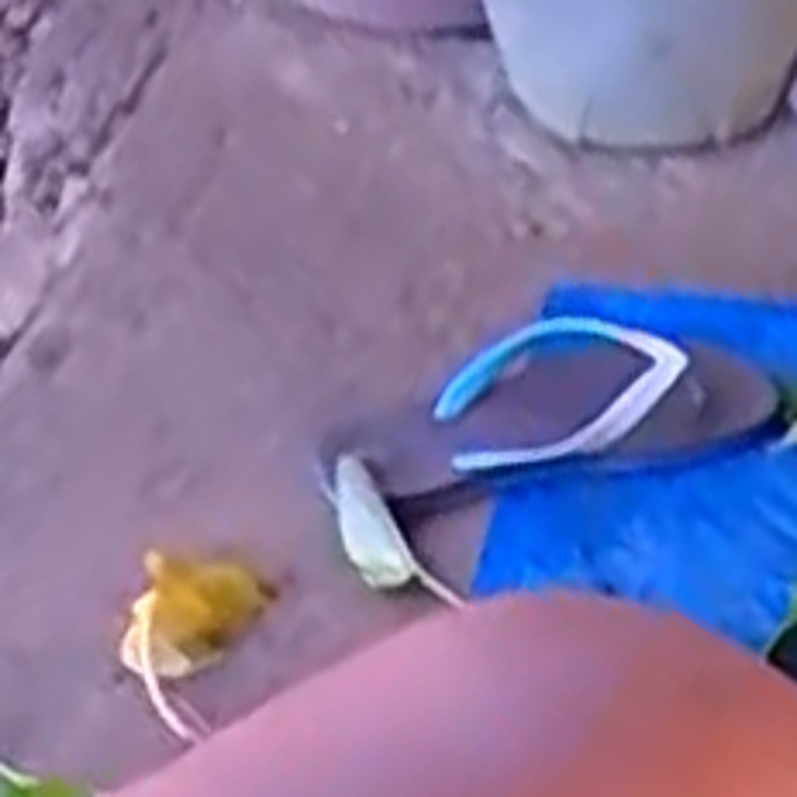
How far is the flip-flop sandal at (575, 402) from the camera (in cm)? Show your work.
Opposite edges: (320, 464), (775, 383)
Physical span ≈ 24.7 cm
Apparent span = √((775 - 320)² + (464 - 383)²) = 462 px
Focal length ≈ 2190 px
Depth = focal length × physical span / apparent span = 2190 × 24.7 / 462 = 117.1 cm
